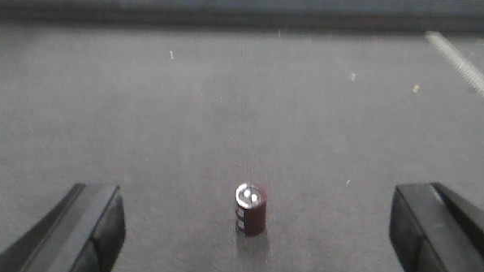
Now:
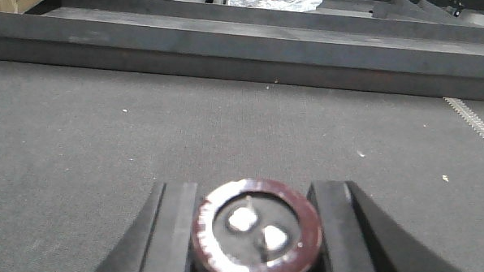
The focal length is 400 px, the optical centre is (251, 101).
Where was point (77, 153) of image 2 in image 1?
[146, 82]
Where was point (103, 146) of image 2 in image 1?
[162, 78]
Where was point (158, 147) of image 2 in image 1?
[201, 77]
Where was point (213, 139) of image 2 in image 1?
[240, 70]
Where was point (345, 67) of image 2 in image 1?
[341, 13]
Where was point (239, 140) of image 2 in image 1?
[260, 71]
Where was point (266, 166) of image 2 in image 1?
[281, 86]
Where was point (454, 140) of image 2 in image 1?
[427, 63]
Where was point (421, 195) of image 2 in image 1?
[394, 99]
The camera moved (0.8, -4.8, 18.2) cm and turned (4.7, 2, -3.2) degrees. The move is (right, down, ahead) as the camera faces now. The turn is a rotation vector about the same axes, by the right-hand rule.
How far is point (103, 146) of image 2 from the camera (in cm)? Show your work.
In image 1: (162, 78)
Lens distortion: small
With the camera's turn undone = (162, 78) rotated by (-4.7, -2, 3.2) degrees = (148, 105)
Disparity in x = 148 - 103 = 45 px
Pixels from centre = 148 - 251 = -103 px
Depth = (focal length * move right - pixels from centre * move ahead) / disparity = (400 * 0.8 - (-103) * 18.2) / 45 = (320 - (-1874.6)) / 45 = 2194.6 / 45 = 48.8 cm
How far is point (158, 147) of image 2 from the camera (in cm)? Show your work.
In image 1: (201, 77)
Lens distortion: small
With the camera's turn undone = (201, 77) rotated by (-4.7, -2, 3.2) degrees = (187, 107)
Disparity in y = 107 - 147 = -40 px
Pixels from centre = 107 - 101 = 6 px
Depth = (focal length * move down - pixels from centre * move ahead) / disparity = (400 * (-4.8) - 6 * 18.2) / (-40) = (-1920 - 109.2) / (-40) = -2029.2 / (-40) = 50.7 cm
